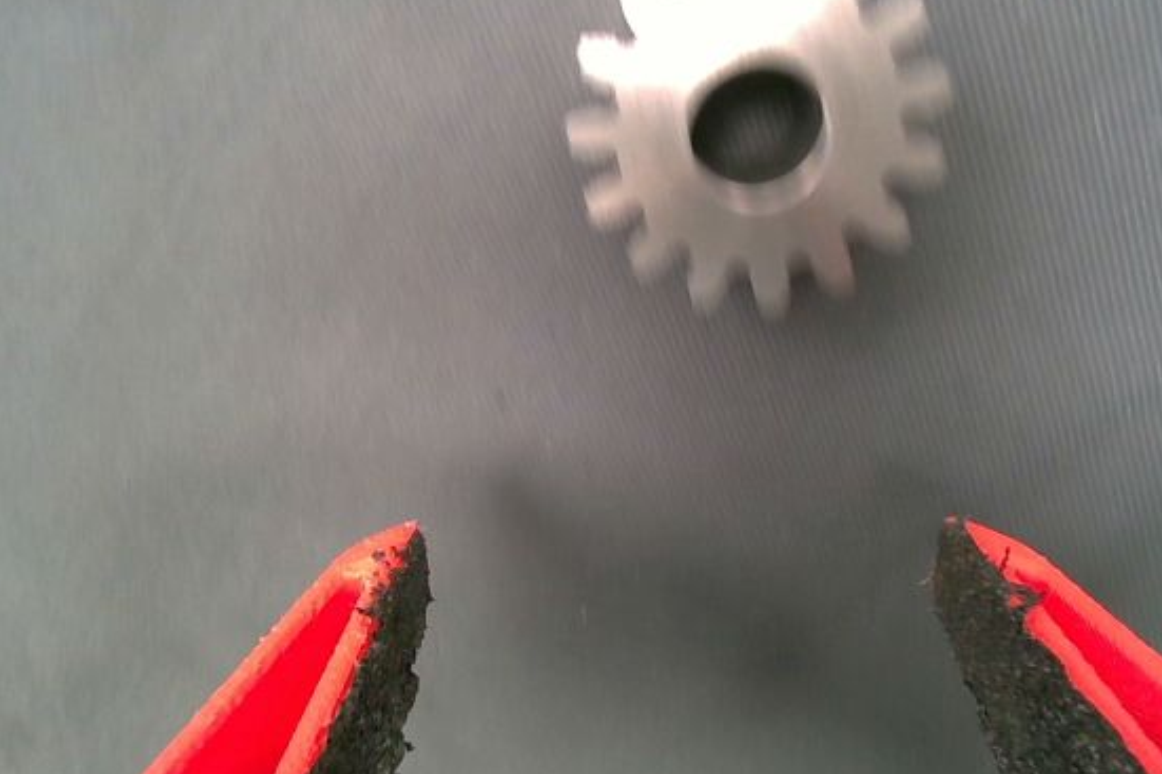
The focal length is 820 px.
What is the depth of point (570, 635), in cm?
14.4
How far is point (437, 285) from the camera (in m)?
0.122
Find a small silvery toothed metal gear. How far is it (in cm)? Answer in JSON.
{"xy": [758, 17], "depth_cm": 10.0}
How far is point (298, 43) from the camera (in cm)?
11.2
